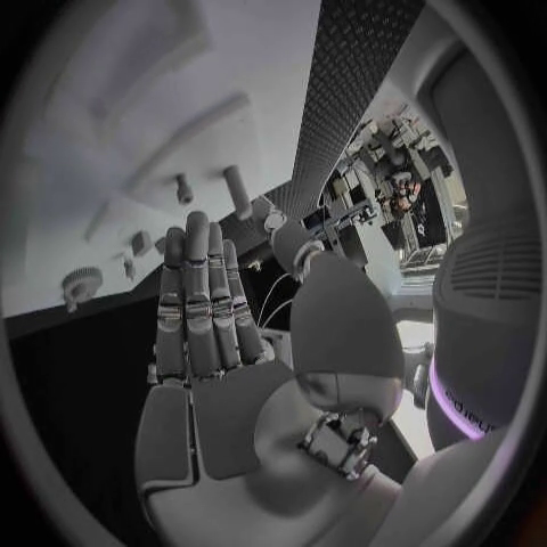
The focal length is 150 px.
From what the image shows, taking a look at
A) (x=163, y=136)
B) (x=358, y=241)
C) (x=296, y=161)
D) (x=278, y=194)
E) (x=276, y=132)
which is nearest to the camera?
(x=163, y=136)

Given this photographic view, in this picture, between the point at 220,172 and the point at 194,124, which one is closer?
the point at 194,124

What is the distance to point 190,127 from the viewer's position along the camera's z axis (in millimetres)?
77

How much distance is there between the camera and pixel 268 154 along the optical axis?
15.2 centimetres

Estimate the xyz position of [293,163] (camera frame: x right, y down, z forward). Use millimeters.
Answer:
(34, -126, 197)

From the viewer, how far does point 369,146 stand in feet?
5.854

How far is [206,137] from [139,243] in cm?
11.8

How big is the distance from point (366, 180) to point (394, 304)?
2269 millimetres

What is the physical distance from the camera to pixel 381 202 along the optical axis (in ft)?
6.562

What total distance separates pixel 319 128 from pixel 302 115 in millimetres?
48

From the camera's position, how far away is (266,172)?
18.5 centimetres

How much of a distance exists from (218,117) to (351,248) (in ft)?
4.390

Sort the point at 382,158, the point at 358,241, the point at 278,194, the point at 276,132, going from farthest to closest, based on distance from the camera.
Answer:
the point at 382,158 > the point at 358,241 > the point at 278,194 > the point at 276,132

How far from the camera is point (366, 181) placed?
2.181 metres

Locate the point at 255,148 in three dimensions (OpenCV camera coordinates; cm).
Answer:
(-1.4, -9.9, 13.3)

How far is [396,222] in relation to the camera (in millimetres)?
2061

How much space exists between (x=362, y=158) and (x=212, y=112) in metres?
2.497

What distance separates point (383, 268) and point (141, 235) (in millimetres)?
3790

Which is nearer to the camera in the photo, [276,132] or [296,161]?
[276,132]

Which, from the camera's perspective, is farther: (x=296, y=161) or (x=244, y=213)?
(x=296, y=161)

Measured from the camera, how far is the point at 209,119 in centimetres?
7.9

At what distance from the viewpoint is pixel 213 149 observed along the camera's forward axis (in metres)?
0.107

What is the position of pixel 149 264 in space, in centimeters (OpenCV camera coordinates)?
(-21.8, -1.1, 22.6)
